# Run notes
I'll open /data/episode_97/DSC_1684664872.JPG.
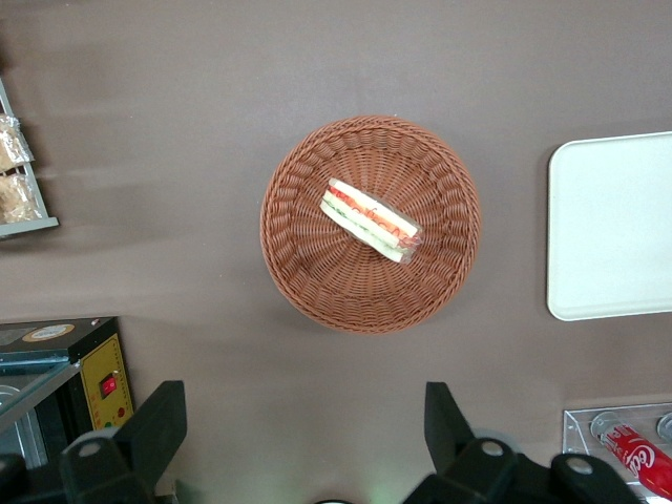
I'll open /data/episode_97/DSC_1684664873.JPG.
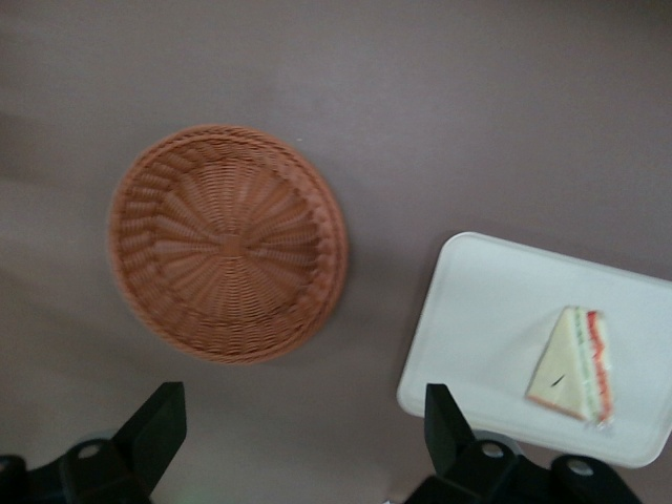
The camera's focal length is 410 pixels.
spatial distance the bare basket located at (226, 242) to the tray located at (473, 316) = 34 cm
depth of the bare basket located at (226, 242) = 53 cm
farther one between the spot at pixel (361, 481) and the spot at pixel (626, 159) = the spot at pixel (361, 481)
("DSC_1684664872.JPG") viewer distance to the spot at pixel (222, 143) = 57 cm
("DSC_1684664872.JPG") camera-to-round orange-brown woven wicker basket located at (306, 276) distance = 60 cm
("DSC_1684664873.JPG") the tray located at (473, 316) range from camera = 55 cm
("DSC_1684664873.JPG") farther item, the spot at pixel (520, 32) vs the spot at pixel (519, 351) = the spot at pixel (519, 351)
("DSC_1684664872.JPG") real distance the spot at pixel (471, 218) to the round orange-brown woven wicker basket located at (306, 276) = 24 cm
